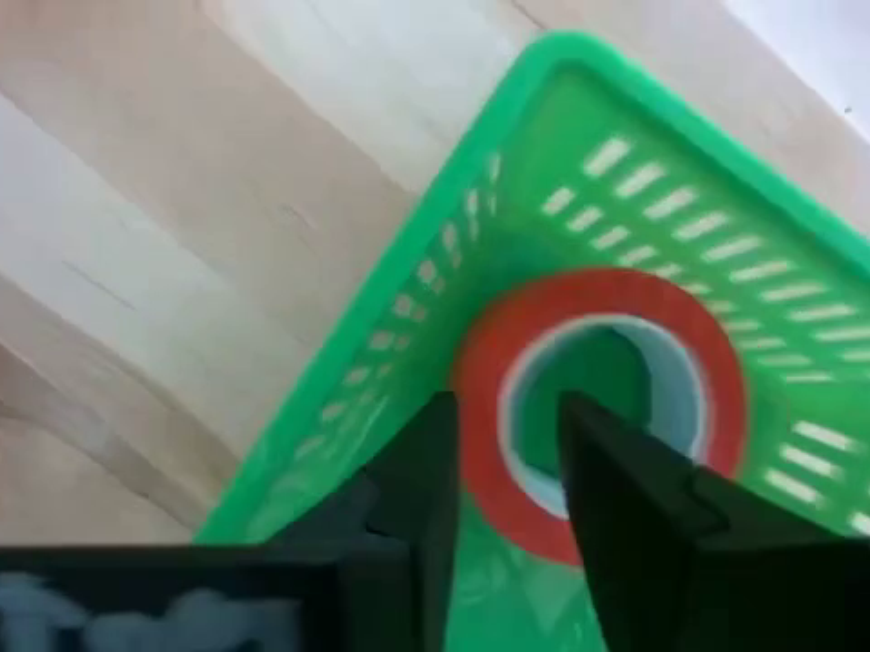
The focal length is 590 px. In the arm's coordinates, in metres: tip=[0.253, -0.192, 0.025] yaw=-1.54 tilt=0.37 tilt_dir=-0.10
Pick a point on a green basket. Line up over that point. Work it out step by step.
Green basket: at (589, 178)
Going straight down, the gripper lands at: (516, 417)
Gap right in the image ≈ 0.013 m
Gap up in the image ≈ 0.047 m
Image right, in the arm's axes = (cos(yaw), sin(yaw)) = (cos(-1.54), sin(-1.54)) = (0.031, -1.000)
Image up, in the arm's axes = (-sin(yaw), cos(yaw)) = (1.000, 0.031)
Move = gap right * image right + gap up * image up = 0.013 * (0.031, -1.000) + 0.047 * (1.000, 0.031) = (0.047, -0.012) m
New position = tip + move = (0.253, -0.192) + (0.047, -0.012) = (0.300, -0.204) m
Length of the move = sqrt(0.047^2 + (-0.012)^2) = 0.049 m
Lined up before the move (within 0.02 m)? 0.049 >= 0.02, so no
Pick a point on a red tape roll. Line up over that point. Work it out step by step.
Red tape roll: at (573, 296)
Going straight down, the gripper lands at: (516, 417)
Gap right in the image ≈ 0.012 m
Gap up in the image ≈ 0.025 m
Image right, in the arm's axes = (cos(yaw), sin(yaw)) = (cos(-1.54), sin(-1.54)) = (0.031, -1.000)
Image up, in the arm's axes = (-sin(yaw), cos(yaw)) = (1.000, 0.031)
Move = gap right * image right + gap up * image up = 0.012 * (0.031, -1.000) + 0.025 * (1.000, 0.031) = (0.025, -0.011) m
New position = tip + move = (0.253, -0.192) + (0.025, -0.011) = (0.278, -0.203) m
Length of the move = sqrt(0.025^2 + (-0.011)^2) = 0.027 m
Lined up before the move (within 0.02 m)? 0.027 >= 0.02, so no
